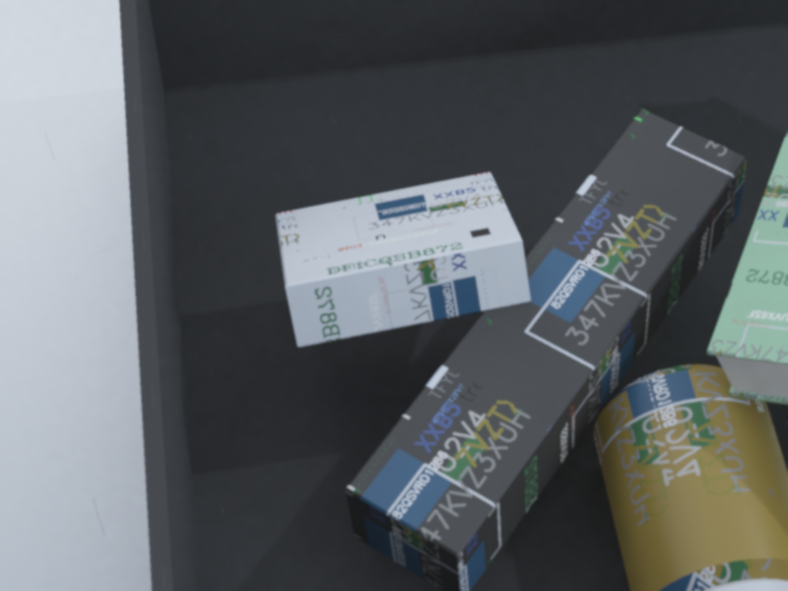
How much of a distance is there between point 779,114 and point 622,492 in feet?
0.776

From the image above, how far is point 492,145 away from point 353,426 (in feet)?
0.509

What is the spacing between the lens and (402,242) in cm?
63.3

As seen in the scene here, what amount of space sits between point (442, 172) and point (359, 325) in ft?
0.481

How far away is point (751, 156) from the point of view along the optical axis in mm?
757

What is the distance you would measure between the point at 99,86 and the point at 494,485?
30.4cm

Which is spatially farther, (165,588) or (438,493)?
(438,493)

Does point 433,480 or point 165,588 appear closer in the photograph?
point 165,588

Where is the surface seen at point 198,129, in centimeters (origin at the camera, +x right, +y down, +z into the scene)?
(-8.5, -7.2, 77.1)

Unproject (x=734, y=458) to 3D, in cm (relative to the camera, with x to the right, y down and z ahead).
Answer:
(11.4, 5.5, 59.4)

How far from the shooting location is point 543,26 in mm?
787

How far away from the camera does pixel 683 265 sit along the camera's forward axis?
0.653 meters

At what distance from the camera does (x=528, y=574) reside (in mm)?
638

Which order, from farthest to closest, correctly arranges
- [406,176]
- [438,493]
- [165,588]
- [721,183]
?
[406,176] > [721,183] > [438,493] > [165,588]

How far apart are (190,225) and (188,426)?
10.0cm

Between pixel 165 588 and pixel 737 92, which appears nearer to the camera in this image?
pixel 165 588

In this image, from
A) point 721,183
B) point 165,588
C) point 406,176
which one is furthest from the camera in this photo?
point 406,176

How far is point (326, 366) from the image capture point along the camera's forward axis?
69.5cm

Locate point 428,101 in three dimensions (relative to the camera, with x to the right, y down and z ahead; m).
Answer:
(0.015, -0.085, 0.779)

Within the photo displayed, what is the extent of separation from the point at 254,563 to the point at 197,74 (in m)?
0.243

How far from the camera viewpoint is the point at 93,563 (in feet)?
2.123

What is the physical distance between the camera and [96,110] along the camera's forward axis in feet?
2.570

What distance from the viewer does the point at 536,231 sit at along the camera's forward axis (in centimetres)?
73.4
